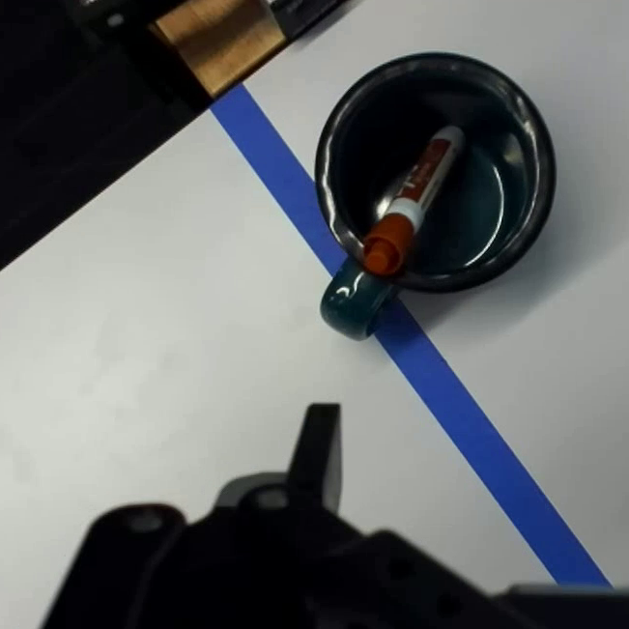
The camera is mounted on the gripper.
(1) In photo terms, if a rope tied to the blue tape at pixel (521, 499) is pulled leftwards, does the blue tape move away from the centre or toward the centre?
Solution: toward the centre
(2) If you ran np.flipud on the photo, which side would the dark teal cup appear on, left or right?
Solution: right
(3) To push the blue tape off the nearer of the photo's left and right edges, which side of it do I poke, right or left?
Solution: left
